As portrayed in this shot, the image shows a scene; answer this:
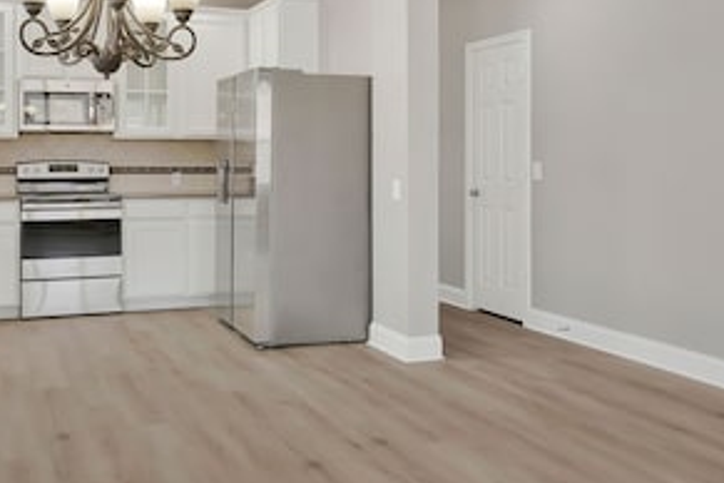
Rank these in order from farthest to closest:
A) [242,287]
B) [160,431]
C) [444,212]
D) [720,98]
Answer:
[444,212], [242,287], [720,98], [160,431]

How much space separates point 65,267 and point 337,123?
232 centimetres

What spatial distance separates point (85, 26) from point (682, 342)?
3.69 metres

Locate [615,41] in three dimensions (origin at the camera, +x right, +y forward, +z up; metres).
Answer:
(1.52, 4.94, 1.26)

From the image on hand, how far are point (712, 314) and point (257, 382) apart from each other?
8.05 ft

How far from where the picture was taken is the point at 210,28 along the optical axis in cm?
607

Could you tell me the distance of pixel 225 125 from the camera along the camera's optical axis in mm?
5395

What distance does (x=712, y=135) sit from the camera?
4.44 m

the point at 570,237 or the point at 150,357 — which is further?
the point at 570,237

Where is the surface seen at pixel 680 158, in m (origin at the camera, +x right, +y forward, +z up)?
(1.73, 4.63, 0.49)

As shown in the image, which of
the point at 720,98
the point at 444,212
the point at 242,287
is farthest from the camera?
the point at 444,212

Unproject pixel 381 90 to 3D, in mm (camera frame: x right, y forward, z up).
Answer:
(107, 4871, 975)

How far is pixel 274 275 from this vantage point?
486 cm

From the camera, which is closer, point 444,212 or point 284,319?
point 284,319

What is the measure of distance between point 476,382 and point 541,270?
157cm

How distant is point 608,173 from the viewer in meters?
5.10

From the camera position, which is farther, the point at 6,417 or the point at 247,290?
the point at 247,290

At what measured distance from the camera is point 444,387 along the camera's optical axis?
4.23 m

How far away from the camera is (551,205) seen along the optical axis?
5.53 meters

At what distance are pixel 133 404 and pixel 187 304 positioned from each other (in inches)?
92.0

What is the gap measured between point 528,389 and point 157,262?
292 cm

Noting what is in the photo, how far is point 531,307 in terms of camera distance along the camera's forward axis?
576 centimetres

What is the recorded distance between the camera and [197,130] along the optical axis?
6.13 m
